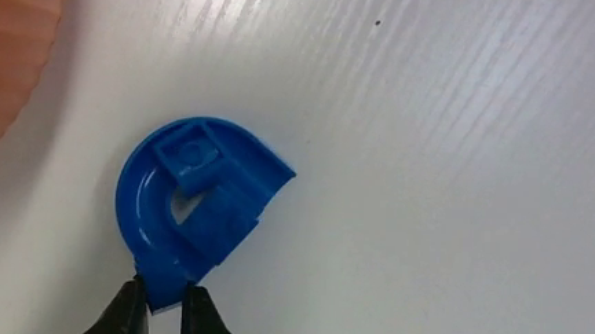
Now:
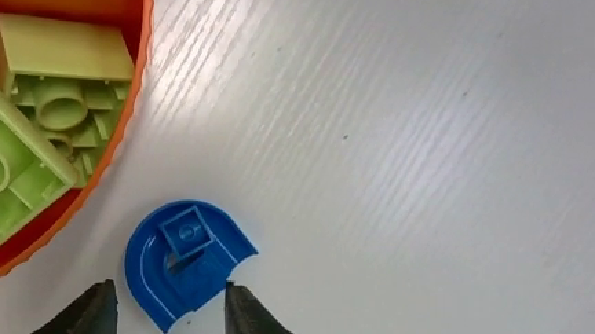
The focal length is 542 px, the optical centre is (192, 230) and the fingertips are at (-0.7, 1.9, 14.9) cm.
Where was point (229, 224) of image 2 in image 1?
[251, 143]
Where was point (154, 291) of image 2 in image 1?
[155, 241]
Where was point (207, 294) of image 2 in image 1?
[231, 240]
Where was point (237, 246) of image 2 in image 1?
[268, 171]
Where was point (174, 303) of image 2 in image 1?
[186, 256]
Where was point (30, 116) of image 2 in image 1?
out of view
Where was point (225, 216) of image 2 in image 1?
[244, 133]
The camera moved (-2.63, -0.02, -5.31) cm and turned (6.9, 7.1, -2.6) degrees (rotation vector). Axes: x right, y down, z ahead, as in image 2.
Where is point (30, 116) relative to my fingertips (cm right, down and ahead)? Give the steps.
Same point in image 1: out of view, so can't triangulate
Estimated depth ≈ 14.0 cm
Right of the camera = (x - centre x) × depth / focal length = (30 - 192) × 14.0 / 542 = -4.2 cm
Down from the camera = (y - centre y) × depth / focal length = (116 - 230) × 14.0 / 542 = -2.9 cm
Offset = (right, down, depth) - fingertips = (-4.2, -2.9, 14.0) - (-0.7, 1.9, 14.9) = (-3.5, -4.8, -0.9) cm
Is that point where the fingertips would close? no
